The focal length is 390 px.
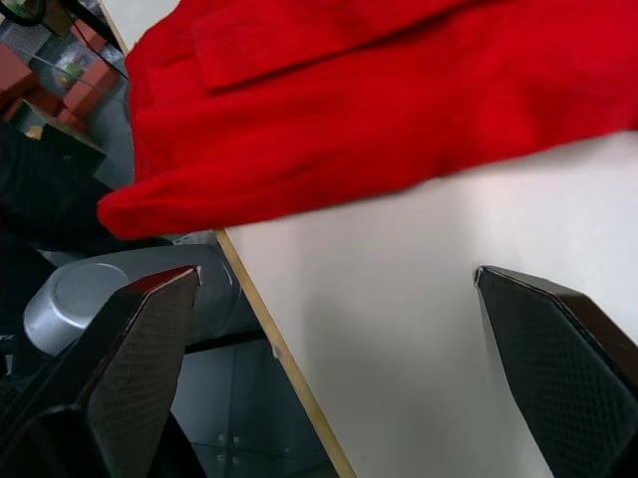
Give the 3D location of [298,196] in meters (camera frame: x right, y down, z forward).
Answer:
(-0.007, -0.013, 0.132)

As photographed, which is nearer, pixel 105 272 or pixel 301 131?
pixel 301 131

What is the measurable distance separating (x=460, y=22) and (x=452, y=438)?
120 mm

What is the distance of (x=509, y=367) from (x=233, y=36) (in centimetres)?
14.4

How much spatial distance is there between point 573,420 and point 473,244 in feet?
0.17

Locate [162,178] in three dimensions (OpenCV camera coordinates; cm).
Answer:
(-5.7, -2.1, 14.2)

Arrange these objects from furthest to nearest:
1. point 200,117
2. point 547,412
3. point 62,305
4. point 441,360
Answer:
point 62,305
point 200,117
point 441,360
point 547,412

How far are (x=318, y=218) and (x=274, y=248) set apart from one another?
0.02 meters

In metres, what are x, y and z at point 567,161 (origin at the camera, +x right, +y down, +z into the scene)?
(0.065, -0.020, 0.102)

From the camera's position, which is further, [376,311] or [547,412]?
[376,311]

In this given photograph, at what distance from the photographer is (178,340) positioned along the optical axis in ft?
0.30

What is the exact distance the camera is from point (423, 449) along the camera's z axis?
0.10 meters

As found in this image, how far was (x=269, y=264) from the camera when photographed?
13.9cm

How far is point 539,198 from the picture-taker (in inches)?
4.05

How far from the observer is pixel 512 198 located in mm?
106

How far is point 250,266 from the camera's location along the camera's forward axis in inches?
5.55

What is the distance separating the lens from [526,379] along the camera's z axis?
0.08 meters

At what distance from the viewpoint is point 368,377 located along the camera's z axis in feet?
0.37

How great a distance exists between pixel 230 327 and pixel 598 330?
1.241 feet

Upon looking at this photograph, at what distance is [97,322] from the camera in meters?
0.07

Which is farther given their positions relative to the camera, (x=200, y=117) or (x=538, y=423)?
(x=200, y=117)

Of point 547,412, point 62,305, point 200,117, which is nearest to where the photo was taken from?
point 547,412

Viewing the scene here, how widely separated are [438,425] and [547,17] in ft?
0.37
